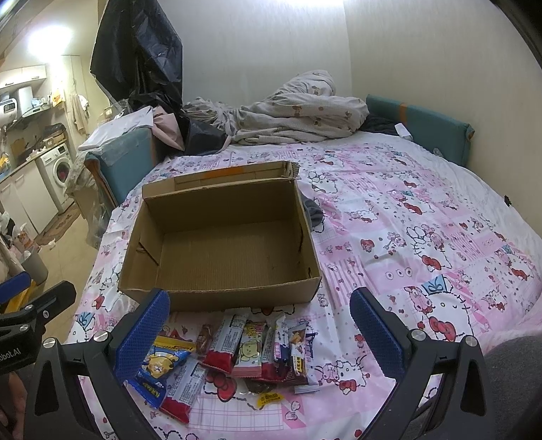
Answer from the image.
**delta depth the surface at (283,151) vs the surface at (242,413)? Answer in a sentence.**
My estimate is 721 millimeters.

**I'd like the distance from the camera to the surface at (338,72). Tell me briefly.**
Maybe 1478 millimeters.

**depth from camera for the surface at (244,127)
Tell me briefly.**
Around 1147 millimeters.

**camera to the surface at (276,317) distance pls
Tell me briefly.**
Roughly 306 millimeters from the viewpoint.

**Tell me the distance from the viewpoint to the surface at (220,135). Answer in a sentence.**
The camera is 1060 millimeters from the surface at (220,135).

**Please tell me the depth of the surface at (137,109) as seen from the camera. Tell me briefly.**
Somewhere near 953 millimeters.

